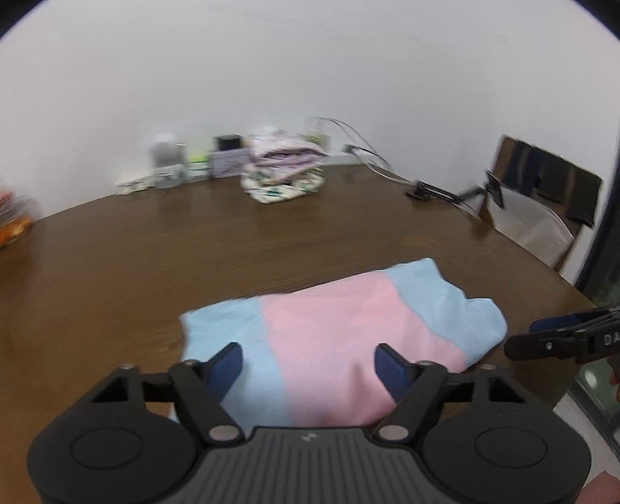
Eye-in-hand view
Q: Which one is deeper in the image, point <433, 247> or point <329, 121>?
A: Point <329, 121>
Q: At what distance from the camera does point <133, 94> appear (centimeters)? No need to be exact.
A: 47cm
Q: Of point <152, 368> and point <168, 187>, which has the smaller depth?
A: Point <152, 368>
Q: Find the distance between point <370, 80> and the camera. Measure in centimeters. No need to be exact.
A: 66cm
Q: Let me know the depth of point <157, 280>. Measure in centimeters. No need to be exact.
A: 31cm
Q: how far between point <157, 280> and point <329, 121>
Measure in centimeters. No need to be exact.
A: 61cm
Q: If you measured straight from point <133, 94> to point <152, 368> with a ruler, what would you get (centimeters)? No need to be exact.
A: 60cm
